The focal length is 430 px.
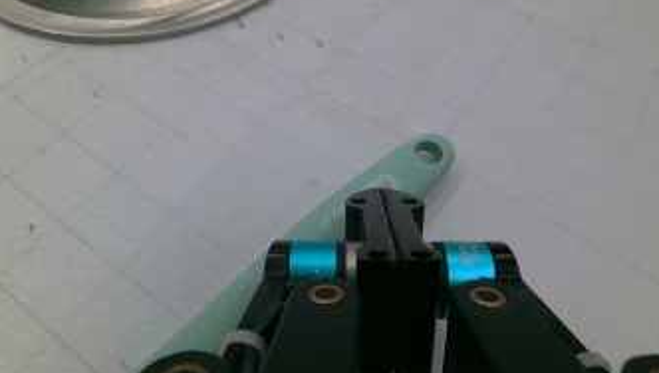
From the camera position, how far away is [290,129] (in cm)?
13.3

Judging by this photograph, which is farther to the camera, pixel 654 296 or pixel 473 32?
pixel 473 32

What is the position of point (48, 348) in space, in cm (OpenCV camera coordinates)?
(-6.4, 3.7, 9.8)

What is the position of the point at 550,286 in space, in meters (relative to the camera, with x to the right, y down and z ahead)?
(0.056, 0.026, 0.107)

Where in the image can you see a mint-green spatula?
(342, 193)

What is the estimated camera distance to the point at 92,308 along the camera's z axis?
103mm

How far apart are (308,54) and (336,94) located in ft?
0.07

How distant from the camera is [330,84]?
14.4 centimetres

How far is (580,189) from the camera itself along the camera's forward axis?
0.12 m

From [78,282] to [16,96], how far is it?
0.234 ft

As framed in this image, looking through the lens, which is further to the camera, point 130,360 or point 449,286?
point 130,360

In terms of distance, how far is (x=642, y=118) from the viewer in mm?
139

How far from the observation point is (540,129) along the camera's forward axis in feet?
0.44

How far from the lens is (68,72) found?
0.14 meters

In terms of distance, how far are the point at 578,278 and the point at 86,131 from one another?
0.476 feet

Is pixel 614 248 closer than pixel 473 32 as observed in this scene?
Yes

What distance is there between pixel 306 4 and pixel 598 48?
0.11 metres

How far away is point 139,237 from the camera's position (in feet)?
0.37
